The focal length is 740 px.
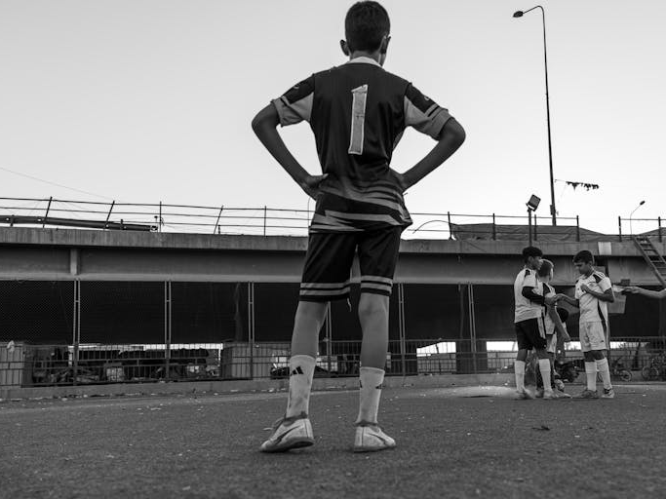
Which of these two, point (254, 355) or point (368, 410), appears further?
point (254, 355)

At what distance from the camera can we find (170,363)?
75.7 ft

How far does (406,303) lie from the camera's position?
32385 mm

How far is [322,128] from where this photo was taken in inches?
154

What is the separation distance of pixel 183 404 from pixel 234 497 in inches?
383

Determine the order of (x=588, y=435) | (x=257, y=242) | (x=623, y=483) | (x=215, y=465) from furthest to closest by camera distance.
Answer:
(x=257, y=242) → (x=588, y=435) → (x=215, y=465) → (x=623, y=483)

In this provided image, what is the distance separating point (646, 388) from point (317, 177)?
13.0 meters

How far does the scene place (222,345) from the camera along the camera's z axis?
2582 centimetres

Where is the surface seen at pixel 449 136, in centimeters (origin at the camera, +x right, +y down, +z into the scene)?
(62, -60, 394)

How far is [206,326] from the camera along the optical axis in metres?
32.1

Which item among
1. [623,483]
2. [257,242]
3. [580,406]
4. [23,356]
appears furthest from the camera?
[257,242]

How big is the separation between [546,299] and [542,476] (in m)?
8.33

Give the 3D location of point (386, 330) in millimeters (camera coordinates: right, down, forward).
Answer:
(279, 422, 3824)

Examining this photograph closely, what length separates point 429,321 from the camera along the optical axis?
37605 millimetres

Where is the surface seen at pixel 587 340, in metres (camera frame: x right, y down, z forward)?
(3.67, 1.31, 10.57)

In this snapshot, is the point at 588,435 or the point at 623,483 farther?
the point at 588,435

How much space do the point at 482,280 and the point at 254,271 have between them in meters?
8.99

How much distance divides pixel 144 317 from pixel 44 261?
284 inches

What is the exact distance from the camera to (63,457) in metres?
3.83

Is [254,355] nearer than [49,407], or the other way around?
[49,407]

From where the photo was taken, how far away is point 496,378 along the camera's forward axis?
2265cm

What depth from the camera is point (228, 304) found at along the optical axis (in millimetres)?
27339

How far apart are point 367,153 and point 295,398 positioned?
1283mm
